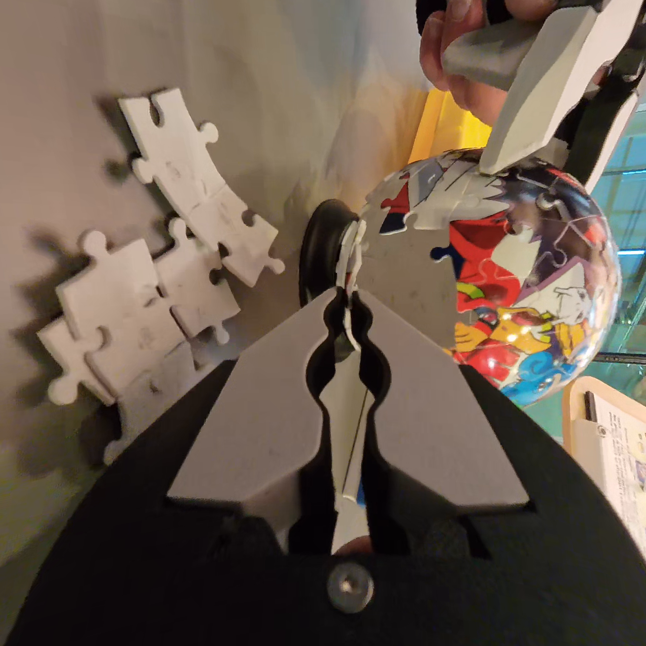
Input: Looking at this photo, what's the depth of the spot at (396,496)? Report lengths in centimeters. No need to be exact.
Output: roughly 7 cm
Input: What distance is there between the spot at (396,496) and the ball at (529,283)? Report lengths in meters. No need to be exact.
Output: roughly 0.09 m
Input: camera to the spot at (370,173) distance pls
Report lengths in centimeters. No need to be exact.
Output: roughly 26 cm
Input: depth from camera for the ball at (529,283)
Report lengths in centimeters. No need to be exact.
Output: roughly 13 cm
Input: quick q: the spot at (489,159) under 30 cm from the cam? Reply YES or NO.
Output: YES
